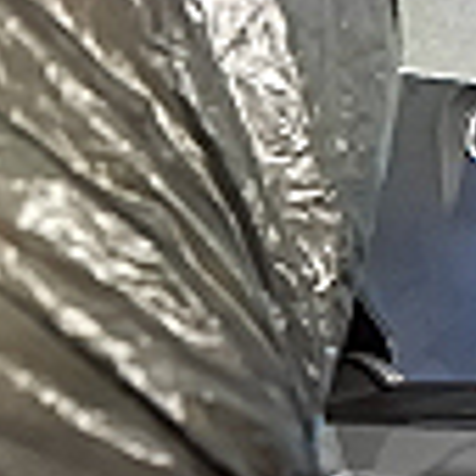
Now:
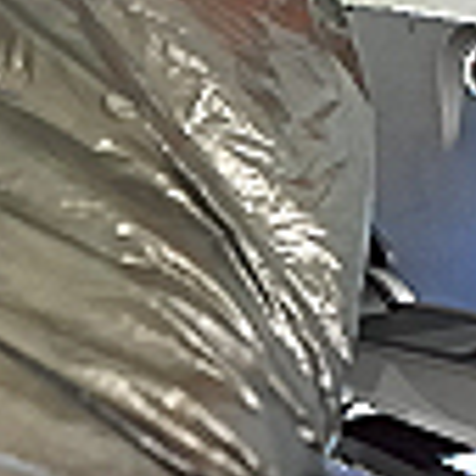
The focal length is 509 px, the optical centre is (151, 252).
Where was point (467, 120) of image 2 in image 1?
[467, 185]
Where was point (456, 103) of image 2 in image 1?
[456, 165]
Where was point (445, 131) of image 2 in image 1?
[445, 196]
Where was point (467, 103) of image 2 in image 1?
[468, 166]
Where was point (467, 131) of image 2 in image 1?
[467, 197]
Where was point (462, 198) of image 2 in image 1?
[460, 268]
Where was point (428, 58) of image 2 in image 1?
[431, 123]
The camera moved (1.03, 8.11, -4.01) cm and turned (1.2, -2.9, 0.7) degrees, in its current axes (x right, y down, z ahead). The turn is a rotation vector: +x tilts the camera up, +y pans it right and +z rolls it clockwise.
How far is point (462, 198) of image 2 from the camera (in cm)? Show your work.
Match in image 1: (460, 268)
Lens distortion: small
Corrected for the turn = (460, 268) rotated by (-1.2, 2.9, -0.7) degrees = (497, 275)
Shift in y = 275 - 198 = 77 px
Pixels from centre = 275 - 252 = 23 px
Depth = (focal length × move down - pixels from centre × move ahead) / shift = (509 × 8.11 - 23 × (-4.01)) / 77 = (4127.99 - (-92.23)) / 77 = 4220.22 / 77 = 54.8 cm
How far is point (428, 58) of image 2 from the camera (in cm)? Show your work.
Match in image 1: (431, 123)
Lens distortion: small
Corrected for the turn = (431, 123) rotated by (-1.2, 2.9, -0.7) degrees = (462, 127)
Shift in y = 127 - 58 = 69 px
Pixels from centre = 127 - 252 = -125 px
Depth = (focal length × move down - pixels from centre × move ahead) / shift = (509 × 8.11 - (-125) × (-4.01)) / 69 = (4127.99 - 501.25) / 69 = 3626.74 / 69 = 52.6 cm
